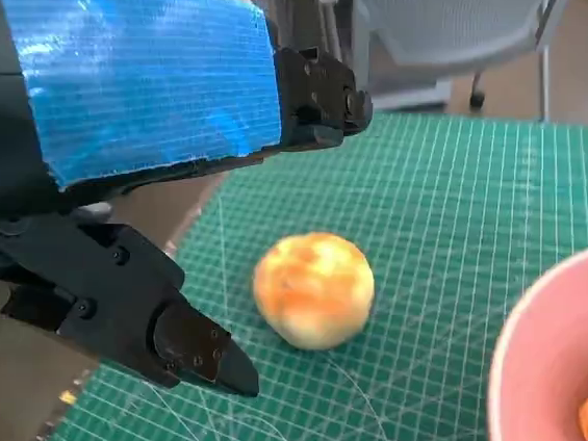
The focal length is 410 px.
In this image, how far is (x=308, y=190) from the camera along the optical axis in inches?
14.32

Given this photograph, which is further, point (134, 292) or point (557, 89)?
point (557, 89)

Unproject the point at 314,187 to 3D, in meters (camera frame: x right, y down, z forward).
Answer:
(0.018, -0.029, 0.365)

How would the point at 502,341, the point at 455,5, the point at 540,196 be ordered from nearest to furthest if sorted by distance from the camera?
1. the point at 502,341
2. the point at 540,196
3. the point at 455,5

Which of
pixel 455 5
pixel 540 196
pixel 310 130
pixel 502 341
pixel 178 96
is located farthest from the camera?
pixel 455 5

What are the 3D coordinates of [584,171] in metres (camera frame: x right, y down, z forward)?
(0.228, -0.039, 0.326)

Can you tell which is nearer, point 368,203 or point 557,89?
point 368,203

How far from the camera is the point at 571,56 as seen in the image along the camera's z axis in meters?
1.593

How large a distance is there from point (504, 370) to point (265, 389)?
0.486 feet

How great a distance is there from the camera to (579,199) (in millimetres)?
309

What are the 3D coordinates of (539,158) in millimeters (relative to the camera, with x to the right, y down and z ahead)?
(204, -51, 343)

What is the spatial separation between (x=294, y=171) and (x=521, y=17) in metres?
0.806

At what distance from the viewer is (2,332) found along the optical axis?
1.185 m

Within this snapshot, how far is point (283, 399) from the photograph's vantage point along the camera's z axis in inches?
9.72

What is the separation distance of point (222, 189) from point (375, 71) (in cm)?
74.8

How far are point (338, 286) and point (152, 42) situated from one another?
0.202m

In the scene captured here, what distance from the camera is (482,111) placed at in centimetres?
146.5

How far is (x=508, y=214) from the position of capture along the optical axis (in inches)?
12.23

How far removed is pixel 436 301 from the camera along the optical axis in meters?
0.274

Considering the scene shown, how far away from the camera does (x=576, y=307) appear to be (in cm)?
18.4

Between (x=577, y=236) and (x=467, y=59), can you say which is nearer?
(x=577, y=236)

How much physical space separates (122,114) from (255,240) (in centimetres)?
28.0
